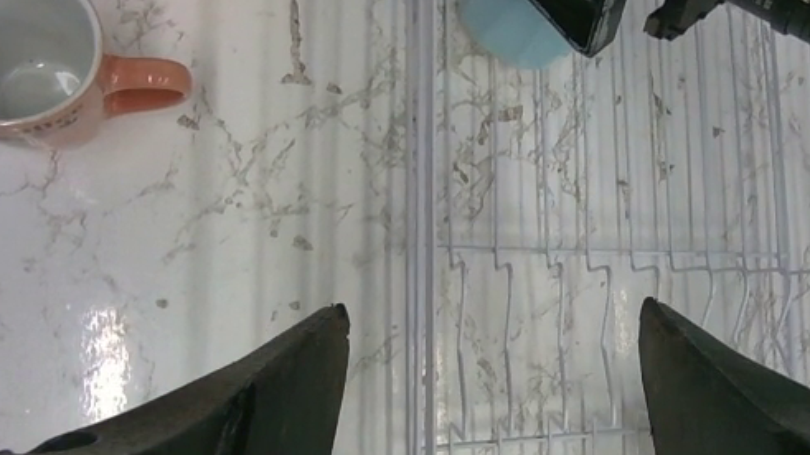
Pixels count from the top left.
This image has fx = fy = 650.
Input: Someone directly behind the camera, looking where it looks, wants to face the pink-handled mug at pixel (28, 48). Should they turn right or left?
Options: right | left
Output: left
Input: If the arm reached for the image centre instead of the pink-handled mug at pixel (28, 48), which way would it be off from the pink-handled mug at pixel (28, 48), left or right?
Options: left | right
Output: right
